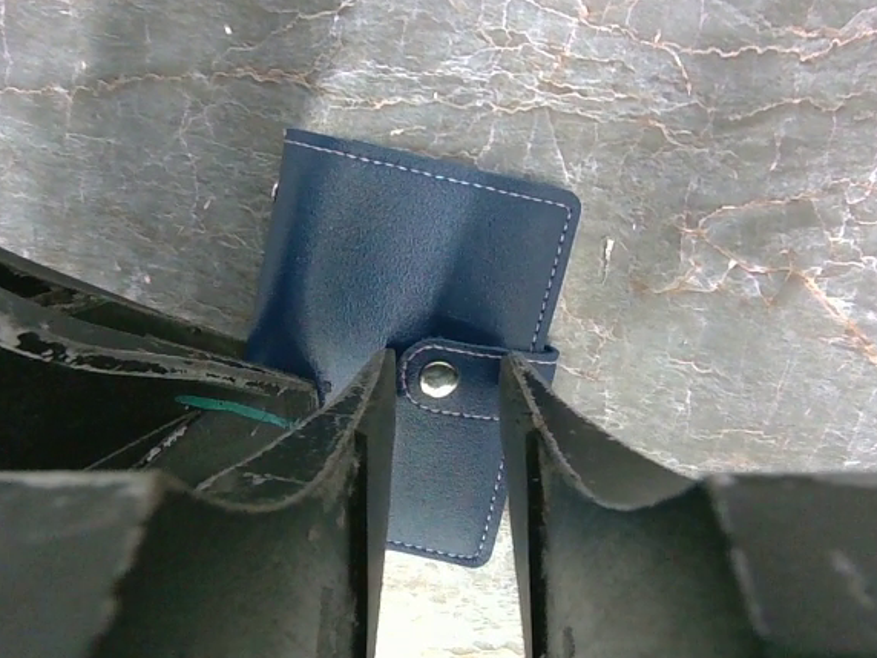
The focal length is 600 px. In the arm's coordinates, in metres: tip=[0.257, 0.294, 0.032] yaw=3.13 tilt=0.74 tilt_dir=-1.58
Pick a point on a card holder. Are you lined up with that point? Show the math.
Card holder: at (433, 259)
Going straight down, the gripper lands at: (447, 356)
Offset right in the picture ~ -0.004 m
Offset up in the picture ~ 0.025 m
Picture right, in the arm's axes = (cos(yaw), sin(yaw)) = (cos(3.13), sin(3.13)) = (-1.000, 0.012)
Picture up, in the arm's axes = (-sin(yaw), cos(yaw)) = (-0.012, -1.000)
Move = offset right * picture right + offset up * picture up = -0.004 * (-1.000, 0.012) + 0.025 * (-0.012, -1.000) = (0.004, -0.025) m
Target = tip + move = (0.257, 0.294) + (0.004, -0.025) = (0.261, 0.269) m
Distance to move = sqrt(0.004**2 + (-0.025)**2) = 0.025 m
Lined up (within 0.02 m)? 0.025 >= 0.02, so no
